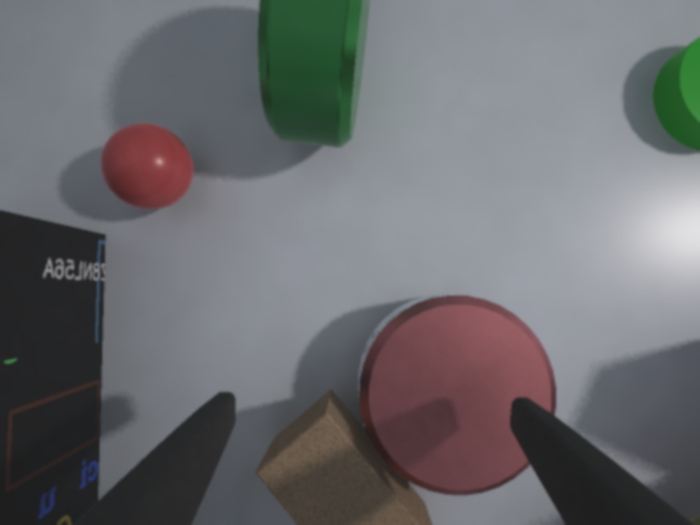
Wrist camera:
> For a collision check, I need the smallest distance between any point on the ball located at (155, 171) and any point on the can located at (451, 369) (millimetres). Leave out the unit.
112
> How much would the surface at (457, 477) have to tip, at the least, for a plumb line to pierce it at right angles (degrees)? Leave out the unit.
0
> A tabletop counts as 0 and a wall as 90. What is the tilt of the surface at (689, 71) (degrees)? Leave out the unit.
0
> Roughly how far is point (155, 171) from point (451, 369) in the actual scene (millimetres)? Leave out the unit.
154
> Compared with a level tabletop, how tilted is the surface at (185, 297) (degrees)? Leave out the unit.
0
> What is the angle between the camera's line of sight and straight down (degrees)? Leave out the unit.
4
